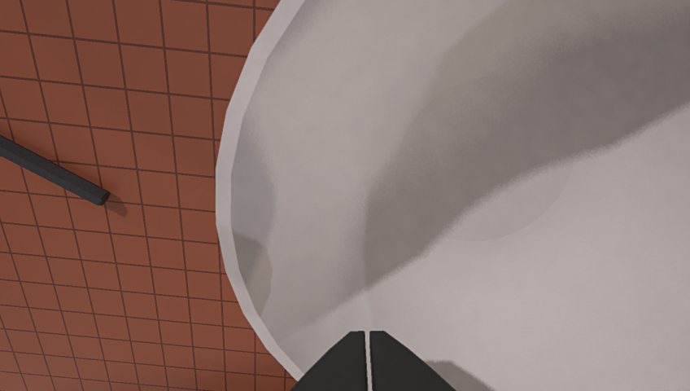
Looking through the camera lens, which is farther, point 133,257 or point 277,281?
point 133,257

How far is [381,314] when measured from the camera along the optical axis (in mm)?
120

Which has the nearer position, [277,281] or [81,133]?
[277,281]

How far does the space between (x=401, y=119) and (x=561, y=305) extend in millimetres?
78

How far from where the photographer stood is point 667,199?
106mm

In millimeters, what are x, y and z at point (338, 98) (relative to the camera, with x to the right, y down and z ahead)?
(-2, -25, 96)

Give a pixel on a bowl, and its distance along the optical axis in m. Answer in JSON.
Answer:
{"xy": [467, 188], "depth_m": 0.120}

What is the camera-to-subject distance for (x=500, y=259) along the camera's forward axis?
12.9cm

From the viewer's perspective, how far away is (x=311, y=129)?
0.313 feet

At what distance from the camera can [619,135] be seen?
10.9 cm

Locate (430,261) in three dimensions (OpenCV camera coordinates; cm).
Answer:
(2.9, 2.3, 13.0)

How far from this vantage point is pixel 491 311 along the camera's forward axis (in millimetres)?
126

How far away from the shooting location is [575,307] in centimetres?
11.9

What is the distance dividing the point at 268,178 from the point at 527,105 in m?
0.076

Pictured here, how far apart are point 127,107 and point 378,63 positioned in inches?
3.06

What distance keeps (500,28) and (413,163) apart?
0.042 metres

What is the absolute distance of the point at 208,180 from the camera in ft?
0.412

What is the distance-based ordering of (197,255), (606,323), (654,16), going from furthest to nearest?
(197,255), (606,323), (654,16)
